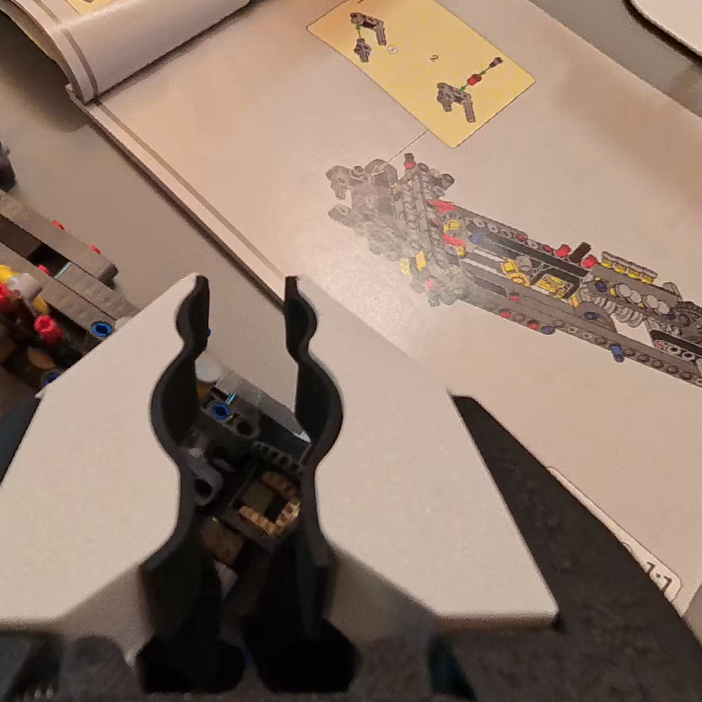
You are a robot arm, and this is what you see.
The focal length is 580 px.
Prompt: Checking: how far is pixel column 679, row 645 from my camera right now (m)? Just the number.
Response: 0.068

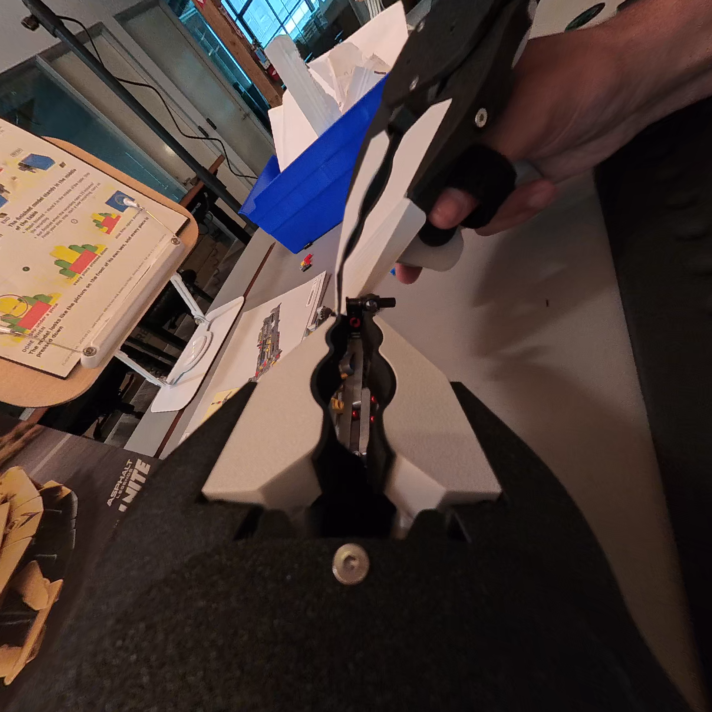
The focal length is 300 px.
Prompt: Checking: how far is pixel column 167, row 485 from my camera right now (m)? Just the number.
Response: 0.066

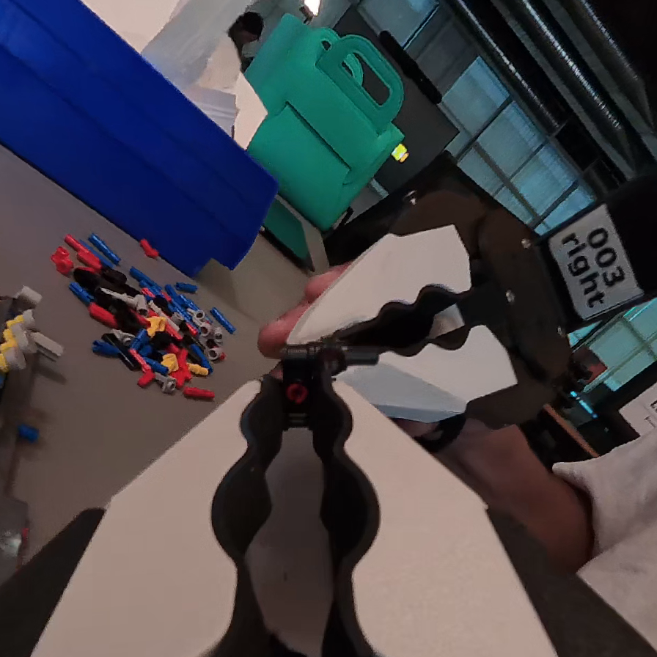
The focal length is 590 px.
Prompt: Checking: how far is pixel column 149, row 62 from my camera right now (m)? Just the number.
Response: 0.408

